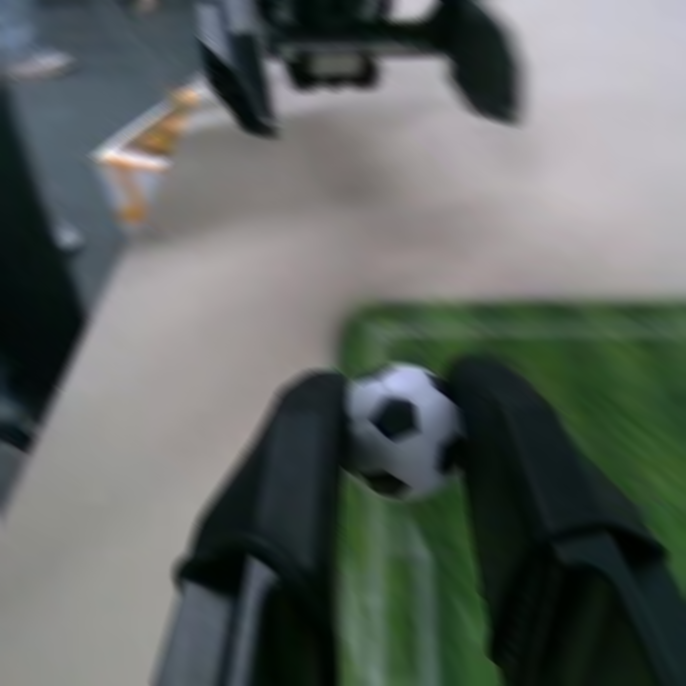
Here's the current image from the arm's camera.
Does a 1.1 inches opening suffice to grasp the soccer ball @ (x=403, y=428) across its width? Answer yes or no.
yes

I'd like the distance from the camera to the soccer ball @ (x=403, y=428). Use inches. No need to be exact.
3 inches

